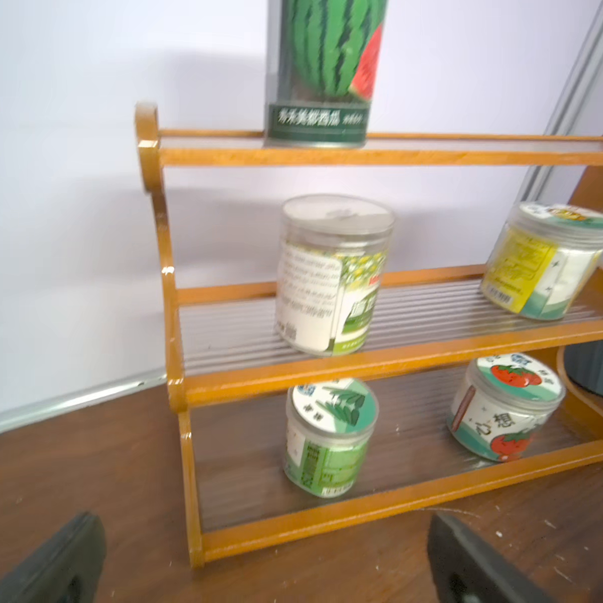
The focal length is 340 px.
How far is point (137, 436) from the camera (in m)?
0.402
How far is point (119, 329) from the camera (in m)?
0.447
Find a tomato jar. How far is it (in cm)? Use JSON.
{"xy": [509, 394], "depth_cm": 32.8}
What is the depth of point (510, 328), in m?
0.315
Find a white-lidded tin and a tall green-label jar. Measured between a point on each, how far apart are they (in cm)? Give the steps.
White-lidded tin: pixel (335, 237), depth ~ 22.9 cm
Tall green-label jar: pixel (325, 34), depth ~ 18.5 cm
Difference in the image plane ~ 9.5 cm
Depth difference = 22.9 - 18.5 = 4.4 cm
Distance = sqrt(difference in the image plane**2 + depth difference**2) = sqrt(9.5**2 + 4.4**2) = 10.5 cm
